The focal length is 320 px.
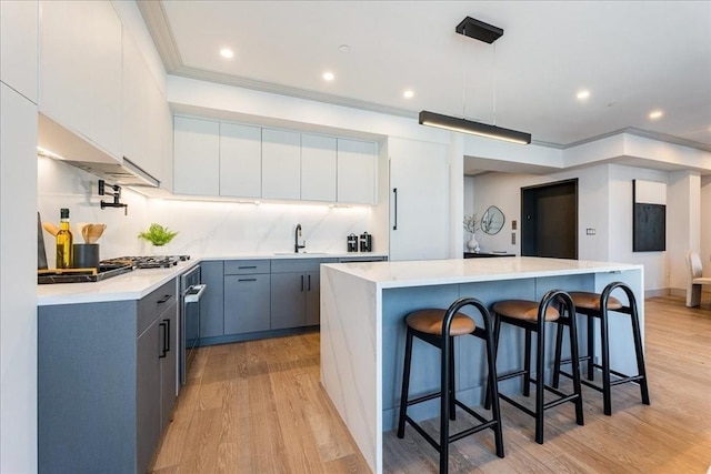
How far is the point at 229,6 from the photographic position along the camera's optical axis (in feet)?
7.06

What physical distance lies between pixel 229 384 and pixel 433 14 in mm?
3080

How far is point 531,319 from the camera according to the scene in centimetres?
186

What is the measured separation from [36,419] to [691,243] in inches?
322

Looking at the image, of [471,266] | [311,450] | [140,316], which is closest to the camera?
[140,316]

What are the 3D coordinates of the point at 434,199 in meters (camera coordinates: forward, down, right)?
(4.13, -0.49, 1.04)

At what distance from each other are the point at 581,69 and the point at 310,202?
3.04 meters

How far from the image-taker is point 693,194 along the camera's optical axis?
5469mm

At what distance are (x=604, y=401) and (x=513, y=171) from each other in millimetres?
4582

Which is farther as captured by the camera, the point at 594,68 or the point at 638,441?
the point at 594,68

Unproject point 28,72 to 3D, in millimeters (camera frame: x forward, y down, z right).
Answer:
(1077, -561, -1117)

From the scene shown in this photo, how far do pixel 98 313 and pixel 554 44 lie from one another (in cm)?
346

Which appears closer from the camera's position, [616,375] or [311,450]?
[311,450]

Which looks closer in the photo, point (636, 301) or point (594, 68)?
point (636, 301)

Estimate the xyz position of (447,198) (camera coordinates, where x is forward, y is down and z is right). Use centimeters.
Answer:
(421, -52, 122)

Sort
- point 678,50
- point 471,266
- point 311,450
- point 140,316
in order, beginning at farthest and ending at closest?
point 678,50
point 471,266
point 311,450
point 140,316

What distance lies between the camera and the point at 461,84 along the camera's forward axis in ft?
10.6

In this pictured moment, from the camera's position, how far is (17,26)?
1.03m

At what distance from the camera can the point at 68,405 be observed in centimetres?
118

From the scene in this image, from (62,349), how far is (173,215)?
2.69 m

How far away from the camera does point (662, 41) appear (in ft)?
8.16

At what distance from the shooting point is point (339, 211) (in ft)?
14.1

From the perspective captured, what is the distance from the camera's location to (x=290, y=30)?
241 cm
